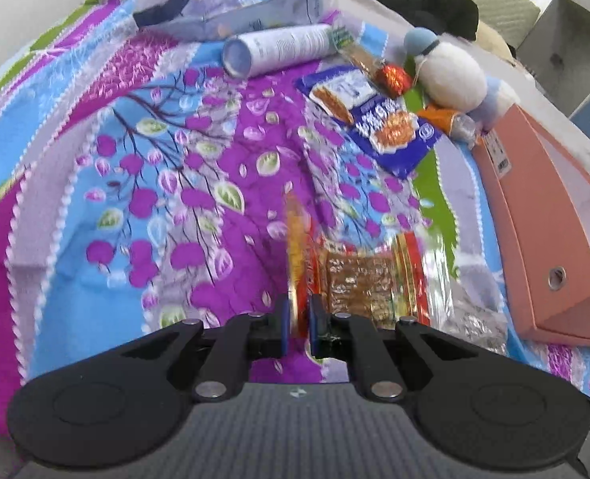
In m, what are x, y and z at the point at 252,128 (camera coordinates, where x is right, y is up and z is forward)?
(-0.039, 0.102, 0.260)

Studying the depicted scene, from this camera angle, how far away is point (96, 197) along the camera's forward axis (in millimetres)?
173

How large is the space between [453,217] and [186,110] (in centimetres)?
30.3

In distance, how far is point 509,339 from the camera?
0.787ft

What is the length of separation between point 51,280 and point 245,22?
35.6 cm

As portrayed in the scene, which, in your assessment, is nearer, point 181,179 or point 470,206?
point 181,179

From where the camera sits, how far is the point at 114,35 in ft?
0.911

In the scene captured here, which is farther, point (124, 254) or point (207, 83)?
point (207, 83)

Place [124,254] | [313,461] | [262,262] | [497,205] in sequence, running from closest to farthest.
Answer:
1. [313,461]
2. [124,254]
3. [262,262]
4. [497,205]

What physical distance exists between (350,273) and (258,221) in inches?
3.65

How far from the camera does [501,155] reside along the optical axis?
33.8 centimetres

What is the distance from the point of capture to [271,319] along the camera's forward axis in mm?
107

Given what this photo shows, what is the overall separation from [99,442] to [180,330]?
0.052 meters

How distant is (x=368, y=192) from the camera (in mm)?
280

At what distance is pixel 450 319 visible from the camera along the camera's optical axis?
213 millimetres

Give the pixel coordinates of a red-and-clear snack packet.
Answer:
(363, 283)

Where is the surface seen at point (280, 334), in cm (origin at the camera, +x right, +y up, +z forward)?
(-0.5, -3.1, 9.5)

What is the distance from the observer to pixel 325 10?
36.8 cm
